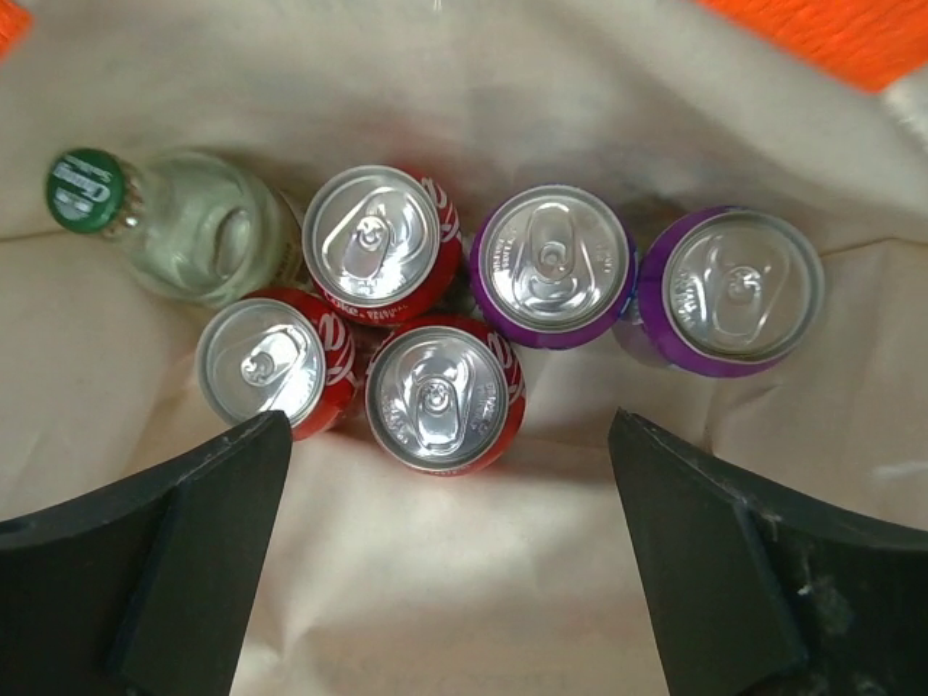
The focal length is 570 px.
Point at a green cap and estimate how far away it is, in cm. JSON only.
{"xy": [84, 187], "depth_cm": 17.3}
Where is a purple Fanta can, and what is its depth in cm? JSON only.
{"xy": [727, 303], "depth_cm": 20.0}
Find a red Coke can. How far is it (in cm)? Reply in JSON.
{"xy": [382, 225], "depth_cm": 21.5}
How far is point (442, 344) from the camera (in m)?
0.214
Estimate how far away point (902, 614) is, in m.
0.053
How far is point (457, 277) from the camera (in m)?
0.232
